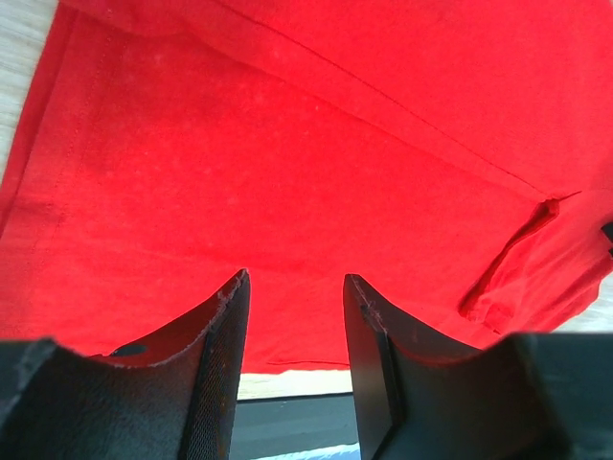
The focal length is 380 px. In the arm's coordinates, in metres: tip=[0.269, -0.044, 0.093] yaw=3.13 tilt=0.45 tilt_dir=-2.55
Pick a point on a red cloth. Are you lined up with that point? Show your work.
Red cloth: pixel (418, 146)
Where the gripper would land: (247, 185)
Offset right in the picture ≈ 0.111 m
Offset up in the picture ≈ 0.007 m
Picture right, in the arm's axes = (cos(yaw), sin(yaw)) = (cos(3.13), sin(3.13)) = (-1.000, 0.012)
Picture up, in the arm's axes = (-sin(yaw), cos(yaw)) = (-0.012, -1.000)
Move = offset right × picture right + offset up × picture up = 0.111 × (-1.000, 0.012) + 0.007 × (-0.012, -1.000) = (-0.111, -0.006) m
Target = tip + move = (0.269, -0.044) + (-0.111, -0.006) = (0.158, -0.050) m
Length of the move = √((-0.111)² + (-0.006)²) = 0.111 m
Lined up (within 0.02 m)? 0.111 ≥ 0.02, so no
